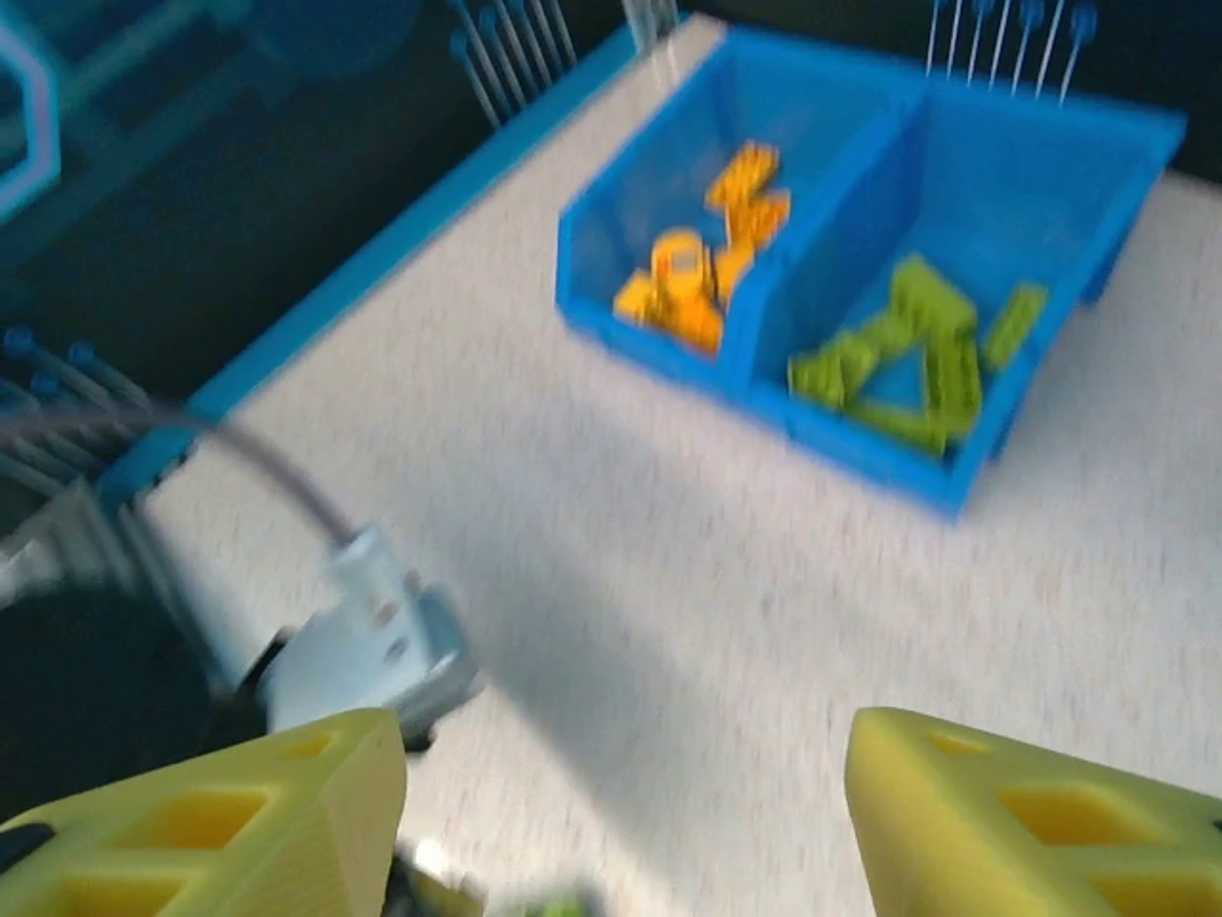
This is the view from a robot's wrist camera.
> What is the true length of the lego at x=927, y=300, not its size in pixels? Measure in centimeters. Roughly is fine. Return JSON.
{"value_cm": 6}
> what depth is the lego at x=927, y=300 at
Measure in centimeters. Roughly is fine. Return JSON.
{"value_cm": 49}
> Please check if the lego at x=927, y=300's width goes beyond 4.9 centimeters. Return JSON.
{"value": false}
